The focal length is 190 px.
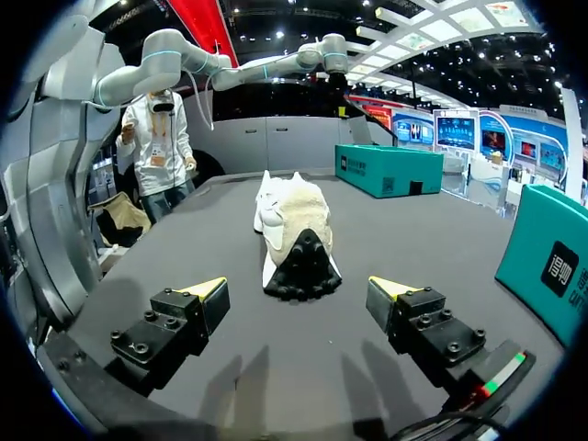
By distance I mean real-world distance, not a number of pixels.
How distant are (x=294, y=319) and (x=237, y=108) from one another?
2.802 metres

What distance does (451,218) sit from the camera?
14.70 inches

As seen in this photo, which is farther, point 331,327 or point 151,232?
point 151,232

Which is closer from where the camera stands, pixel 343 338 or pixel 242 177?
pixel 343 338

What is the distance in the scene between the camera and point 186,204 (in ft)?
1.844

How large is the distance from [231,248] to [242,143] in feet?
8.006

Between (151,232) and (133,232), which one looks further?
(133,232)

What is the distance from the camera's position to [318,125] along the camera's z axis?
8.361 feet

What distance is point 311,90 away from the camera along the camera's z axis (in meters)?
2.441

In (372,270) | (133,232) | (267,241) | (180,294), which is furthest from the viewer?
(133,232)

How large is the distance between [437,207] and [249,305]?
20.80 inches

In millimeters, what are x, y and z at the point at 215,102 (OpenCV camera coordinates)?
(-1169, -1542, 2274)

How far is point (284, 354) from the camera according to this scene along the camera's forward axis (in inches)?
5.31

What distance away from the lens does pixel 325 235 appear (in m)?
0.199

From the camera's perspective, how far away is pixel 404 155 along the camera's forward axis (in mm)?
496

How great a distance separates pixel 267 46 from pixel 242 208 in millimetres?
5578

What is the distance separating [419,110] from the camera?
207.62 inches

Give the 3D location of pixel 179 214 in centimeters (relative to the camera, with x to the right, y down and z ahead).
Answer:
(-33.1, 0.9, 47.5)

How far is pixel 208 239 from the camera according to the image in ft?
1.122

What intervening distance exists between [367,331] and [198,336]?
0.489 feet

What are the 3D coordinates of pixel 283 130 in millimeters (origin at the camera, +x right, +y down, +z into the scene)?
(-199, -1106, 2490)

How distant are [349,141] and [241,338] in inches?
114.81

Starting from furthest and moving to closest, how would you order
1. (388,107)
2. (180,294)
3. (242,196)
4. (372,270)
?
(388,107) → (242,196) → (372,270) → (180,294)
